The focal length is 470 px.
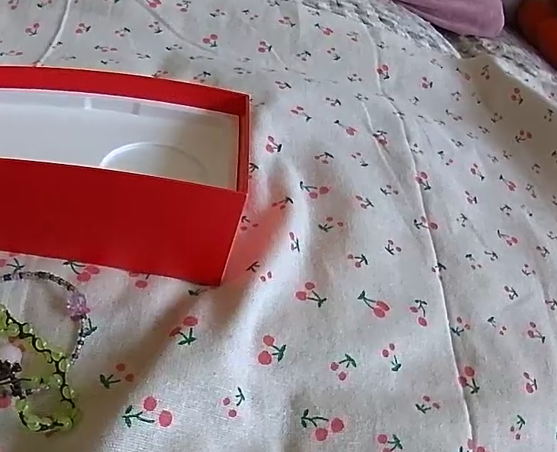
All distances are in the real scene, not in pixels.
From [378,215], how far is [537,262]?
137mm

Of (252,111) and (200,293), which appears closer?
(200,293)

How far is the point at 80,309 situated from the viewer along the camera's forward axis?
0.19 metres

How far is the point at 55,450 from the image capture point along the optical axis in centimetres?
14.9

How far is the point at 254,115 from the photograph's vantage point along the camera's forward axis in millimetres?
317

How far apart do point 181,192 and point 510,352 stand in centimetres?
20.6

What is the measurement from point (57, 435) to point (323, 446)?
112 mm

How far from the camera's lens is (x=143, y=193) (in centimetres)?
18.6

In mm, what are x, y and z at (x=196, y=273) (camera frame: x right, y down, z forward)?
(-39, 22, 219)

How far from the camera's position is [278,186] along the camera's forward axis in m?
0.28

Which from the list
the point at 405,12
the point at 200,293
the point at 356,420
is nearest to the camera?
the point at 356,420

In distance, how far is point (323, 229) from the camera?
27.6 centimetres

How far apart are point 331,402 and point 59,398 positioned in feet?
0.39

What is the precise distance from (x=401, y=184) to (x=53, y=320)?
0.24 meters

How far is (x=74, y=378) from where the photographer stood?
0.561 ft

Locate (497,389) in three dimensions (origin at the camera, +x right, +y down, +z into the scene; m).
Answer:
(0.124, 0.078, 0.227)

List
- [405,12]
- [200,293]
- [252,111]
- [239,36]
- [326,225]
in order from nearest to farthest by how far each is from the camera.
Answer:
1. [200,293]
2. [326,225]
3. [252,111]
4. [239,36]
5. [405,12]

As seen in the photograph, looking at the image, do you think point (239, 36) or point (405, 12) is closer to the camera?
point (239, 36)

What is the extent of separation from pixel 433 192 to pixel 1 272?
281 mm

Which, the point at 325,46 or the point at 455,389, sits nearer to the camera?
the point at 455,389

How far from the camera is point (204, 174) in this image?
0.23 metres

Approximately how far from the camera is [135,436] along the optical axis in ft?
0.49

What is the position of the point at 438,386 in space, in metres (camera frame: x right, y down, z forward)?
(0.085, 0.075, 0.222)
